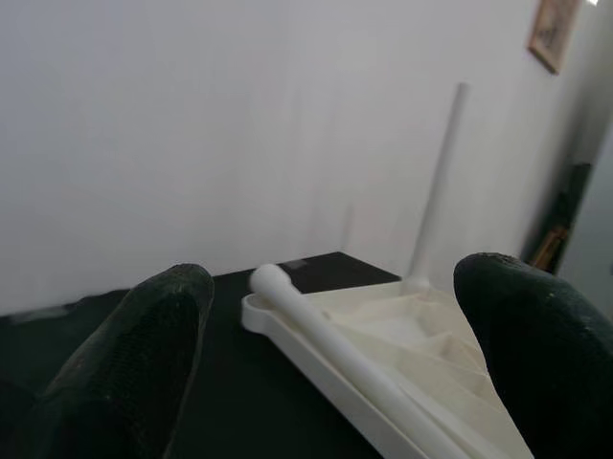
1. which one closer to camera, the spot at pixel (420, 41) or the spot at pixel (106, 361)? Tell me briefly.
The closer one is the spot at pixel (106, 361).
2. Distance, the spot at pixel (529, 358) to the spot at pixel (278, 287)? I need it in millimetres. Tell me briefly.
About 433 mm, straight-line.
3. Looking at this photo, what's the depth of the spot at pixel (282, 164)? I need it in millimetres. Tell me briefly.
I'd estimate 683 mm.
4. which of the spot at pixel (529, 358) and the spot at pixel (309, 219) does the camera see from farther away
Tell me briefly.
The spot at pixel (309, 219) is the farther one.
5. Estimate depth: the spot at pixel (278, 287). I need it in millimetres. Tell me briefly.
I'd estimate 494 mm.
